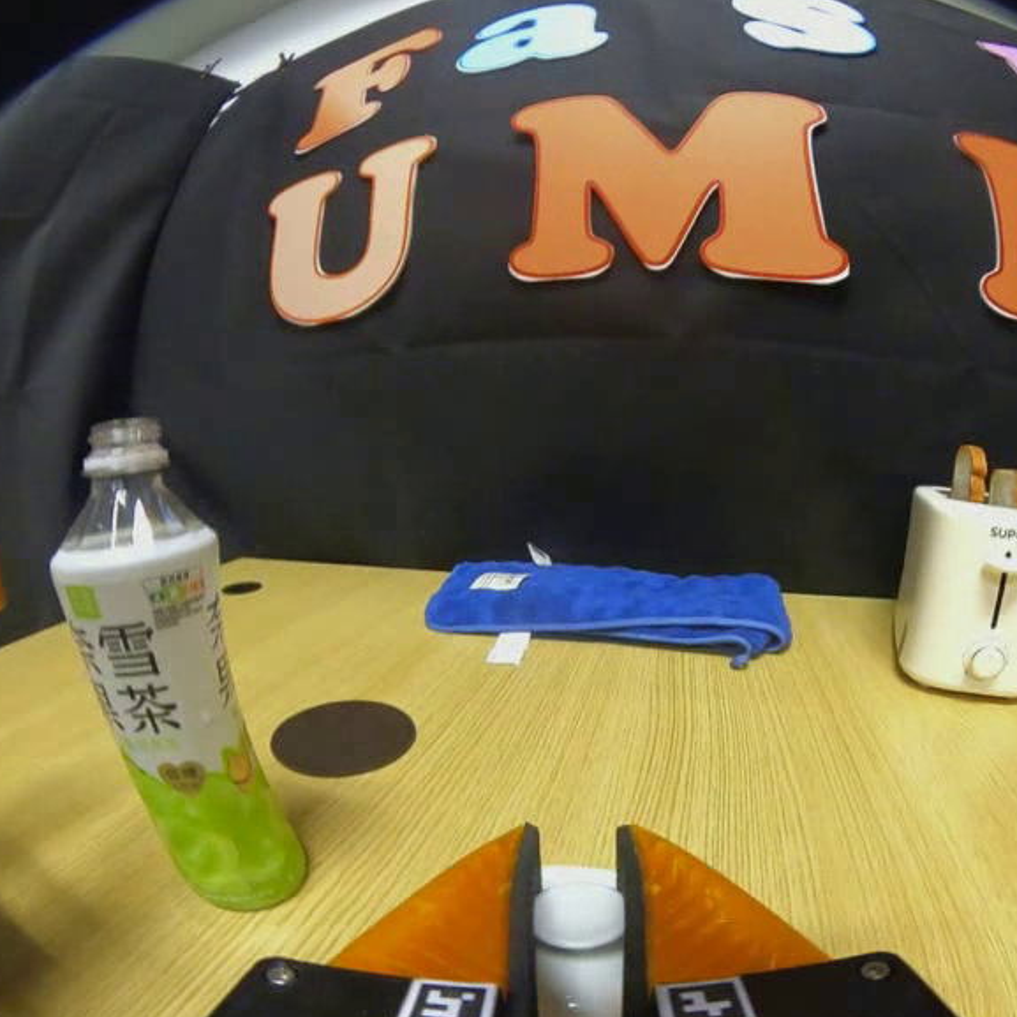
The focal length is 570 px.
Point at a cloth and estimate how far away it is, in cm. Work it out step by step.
Position in the image: (610, 605)
Endpoints: (427, 604), (787, 612)
Apparent size = sqrt((787 - 427)^2 + (612 - 604)^2) = 360 px
Physical size ≈ 35.6 cm
Distance = focal length * physical size / apparent size = 570 * 35.6 / 360 = 56.4 cm
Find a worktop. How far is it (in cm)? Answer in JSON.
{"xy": [935, 818], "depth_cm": 22.5}
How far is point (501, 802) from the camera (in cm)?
27.2
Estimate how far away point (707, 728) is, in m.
0.347
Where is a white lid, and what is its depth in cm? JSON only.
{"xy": [579, 968], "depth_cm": 9.0}
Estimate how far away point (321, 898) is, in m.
0.192
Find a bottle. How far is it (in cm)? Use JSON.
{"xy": [163, 679], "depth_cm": 13.5}
